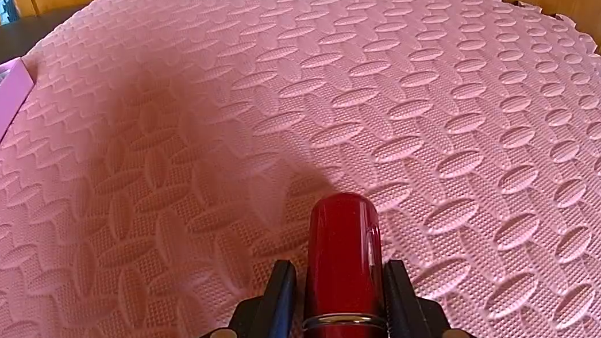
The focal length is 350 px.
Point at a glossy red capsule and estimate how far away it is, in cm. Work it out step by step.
Pixel: (344, 296)
Edges: (305, 297), (383, 297)
Size in pixels = 383 − 305 = 78 px
True size ≈ 2.4 cm
Depth = focal length × true size / size in pixels = 350 × 2.4 / 78 = 10.8 cm
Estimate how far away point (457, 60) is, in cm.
22.9
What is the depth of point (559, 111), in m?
0.20
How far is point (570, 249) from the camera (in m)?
0.14
